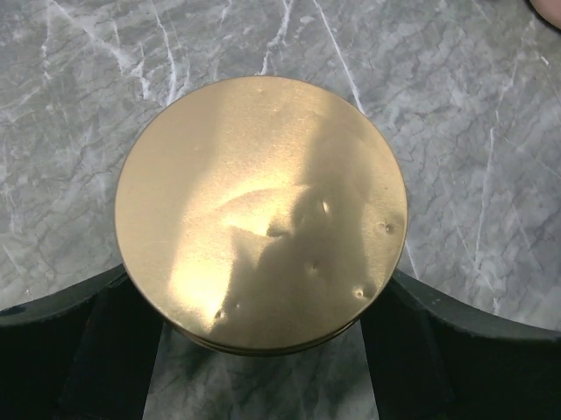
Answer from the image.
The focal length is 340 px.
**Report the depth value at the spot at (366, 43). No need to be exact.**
around 21 cm

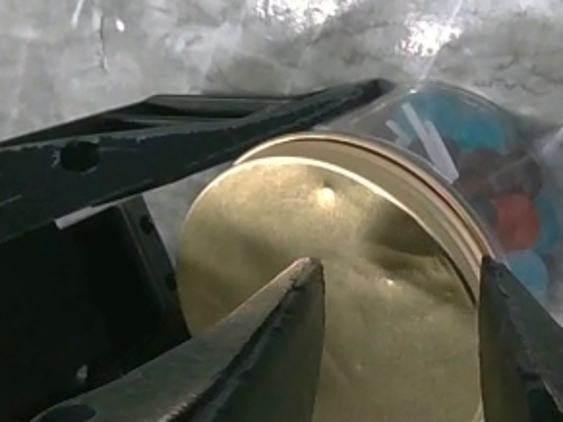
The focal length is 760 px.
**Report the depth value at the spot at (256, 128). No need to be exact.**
around 20 cm

